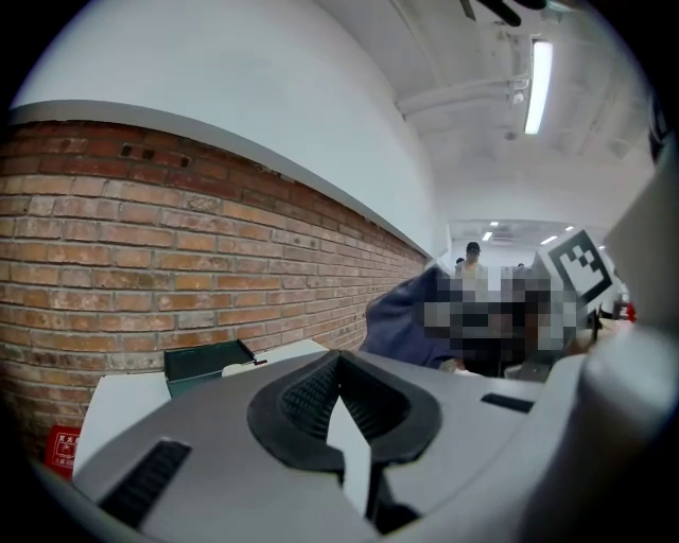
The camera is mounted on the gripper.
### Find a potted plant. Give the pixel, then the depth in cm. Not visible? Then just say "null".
null

